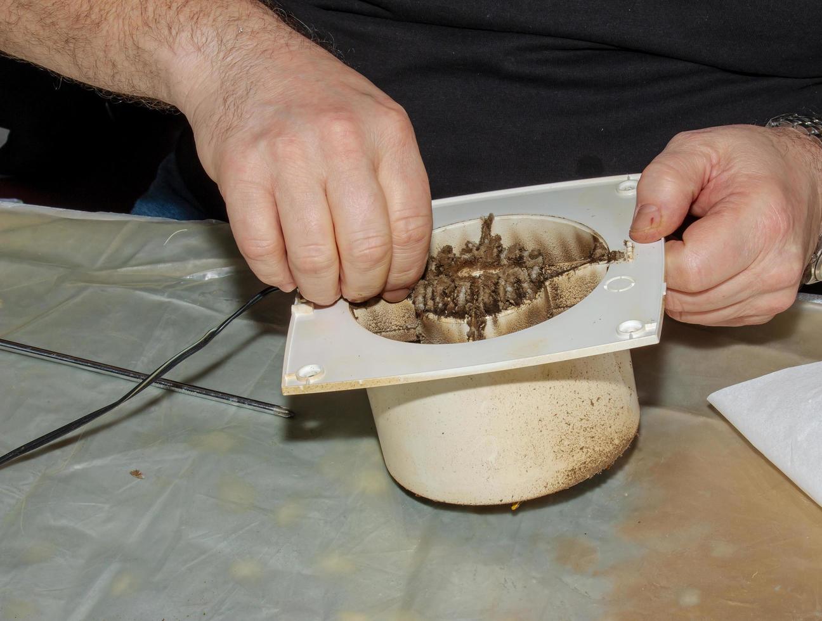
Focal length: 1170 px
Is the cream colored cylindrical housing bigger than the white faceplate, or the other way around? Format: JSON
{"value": "white faceplate"}

